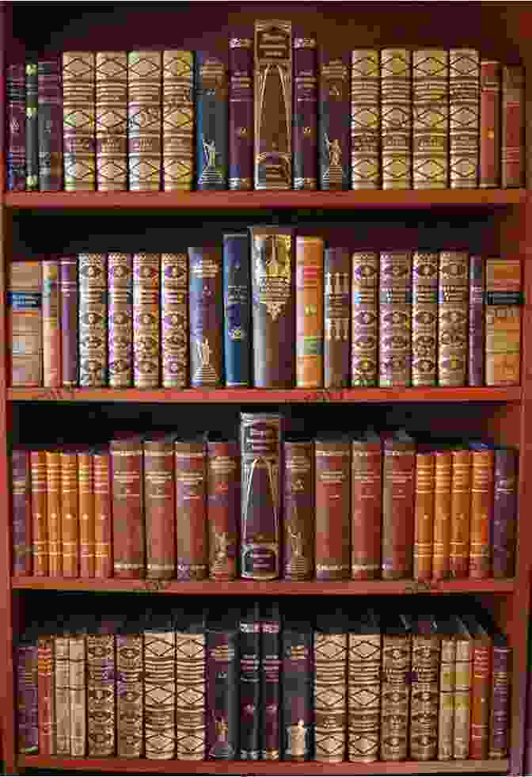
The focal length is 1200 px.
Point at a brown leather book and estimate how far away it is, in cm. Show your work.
Position in the image: (332, 508)
Opposite edges: (332, 439), (333, 578)
Apparent size = √((333 − 332)² + (578 − 439)²) = 139 px
Actual size ≈ 22.8 cm
Distance = focal length × actual size / apparent size = 1200 × 22.8 / 139 = 196.8 cm
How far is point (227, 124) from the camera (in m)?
1.930
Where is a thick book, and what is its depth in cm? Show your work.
Position in the image: (272, 306)
Opposite edges: (272, 226), (274, 386)
Apparent size = √((274 − 272)² + (386 − 226)²) = 160 px
Actual size ≈ 25.8 cm
Distance = focal length × actual size / apparent size = 1200 × 25.8 / 160 = 193.5 cm
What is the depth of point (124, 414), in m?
2.230
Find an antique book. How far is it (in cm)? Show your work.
Position in the image: (272, 104)
Opposite edges: (272, 20), (272, 188)
Apparent size = 188 − 20 = 168 px
Actual size ≈ 26.8 cm
Distance = focal length × actual size / apparent size = 1200 × 26.8 / 168 = 191.4 cm
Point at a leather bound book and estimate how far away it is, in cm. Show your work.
Position in the image: (260, 495)
Opposite edges: (260, 413), (260, 579)
Apparent size = 579 − 413 = 166 px
Actual size ≈ 27.1 cm
Distance = focal length × actual size / apparent size = 1200 × 27.1 / 166 = 195.9 cm
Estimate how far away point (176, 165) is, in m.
1.925
